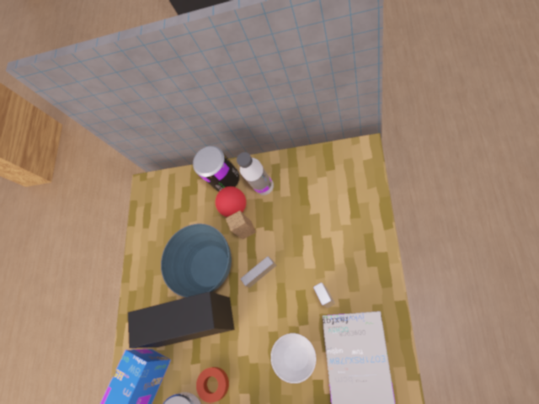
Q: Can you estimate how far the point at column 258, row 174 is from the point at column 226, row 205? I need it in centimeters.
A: 10
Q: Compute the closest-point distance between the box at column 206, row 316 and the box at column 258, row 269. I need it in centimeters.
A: 5
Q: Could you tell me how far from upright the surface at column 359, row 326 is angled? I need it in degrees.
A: 90
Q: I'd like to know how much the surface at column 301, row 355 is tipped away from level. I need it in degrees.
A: 0
